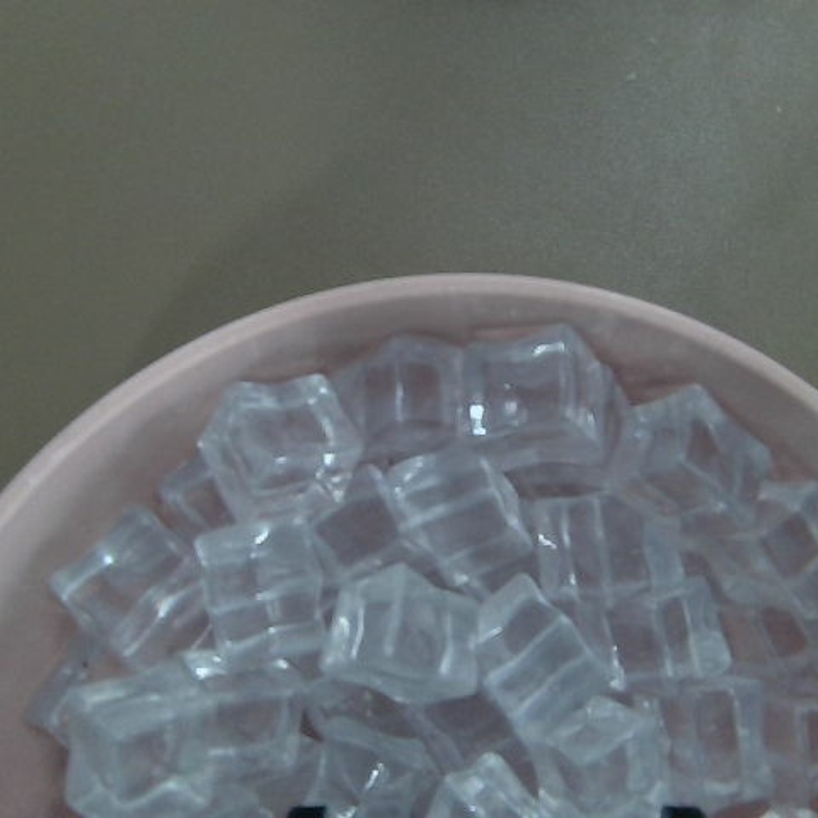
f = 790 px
What does the cubes measure across? (in mm) -> roughly 31 mm
Please tell me the depth of the cubes as seen from the camera. (in mm) -> roughly 163 mm
